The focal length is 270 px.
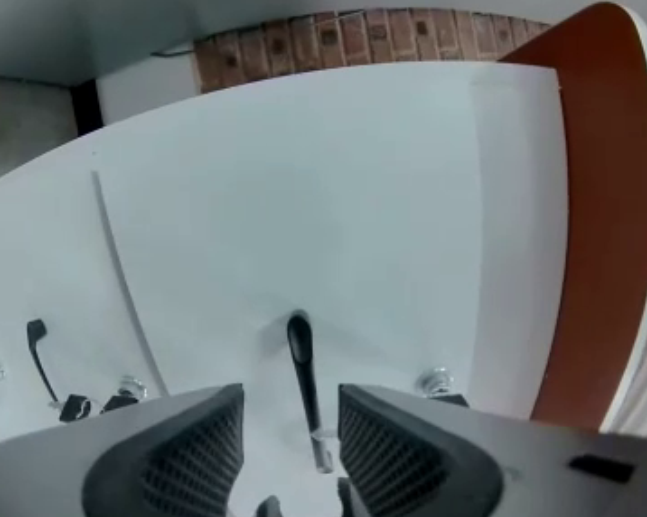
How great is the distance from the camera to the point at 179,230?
0.11 meters

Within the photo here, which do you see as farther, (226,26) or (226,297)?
(226,26)

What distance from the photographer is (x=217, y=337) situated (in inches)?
5.05

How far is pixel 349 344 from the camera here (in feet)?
0.43

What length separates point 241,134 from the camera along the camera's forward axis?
0.10 meters

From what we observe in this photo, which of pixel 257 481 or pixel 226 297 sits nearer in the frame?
pixel 226 297

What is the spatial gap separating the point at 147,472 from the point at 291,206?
0.10 metres

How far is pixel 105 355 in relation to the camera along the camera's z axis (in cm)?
13.8

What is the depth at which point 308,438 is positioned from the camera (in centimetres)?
14.9

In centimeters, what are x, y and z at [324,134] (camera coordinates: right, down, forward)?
(0.1, -5.1, 10.6)

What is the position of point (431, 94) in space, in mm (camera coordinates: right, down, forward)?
(48, -71, 106)

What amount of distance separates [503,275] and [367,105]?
121 mm

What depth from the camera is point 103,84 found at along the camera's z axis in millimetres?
490

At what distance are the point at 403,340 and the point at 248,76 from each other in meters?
0.68

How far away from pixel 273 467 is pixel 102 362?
0.441ft

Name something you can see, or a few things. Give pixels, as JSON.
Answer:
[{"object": "drawer handle", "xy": [300, 369]}]

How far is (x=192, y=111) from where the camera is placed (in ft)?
0.33

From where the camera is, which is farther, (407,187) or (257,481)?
(257,481)
